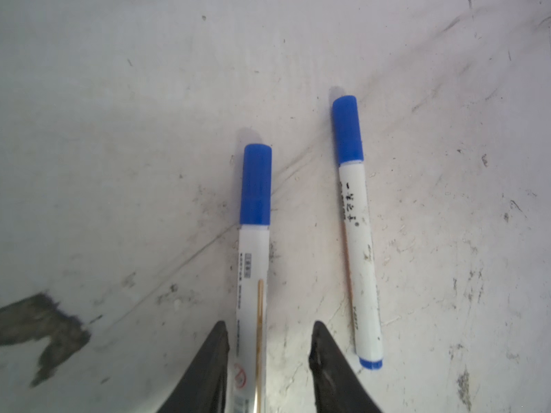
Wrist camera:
[request] Sideways distance, fingertips to the white pen @ (345,110) (metres)? Answer in a sentence.
[reply] Measured sideways from the fingers, the position of the white pen @ (345,110) is 0.04 metres to the right.
[request] Please give the three-axis offset from the jaws to the blue cap @ (256,177). (in metres) Answer in a sentence.
[reply] The gripper-frame move from the fingertips to the blue cap @ (256,177) is 0.01 metres to the left, 0.05 metres up and 0.04 metres forward.
[request] How far is the white pen @ (345,110) in front of your fingers, counting only the gripper's forward direction (metres)? Answer in a sentence.
[reply] The remaining forward travel before the fingers are even with the white pen @ (345,110) is 0.07 metres.
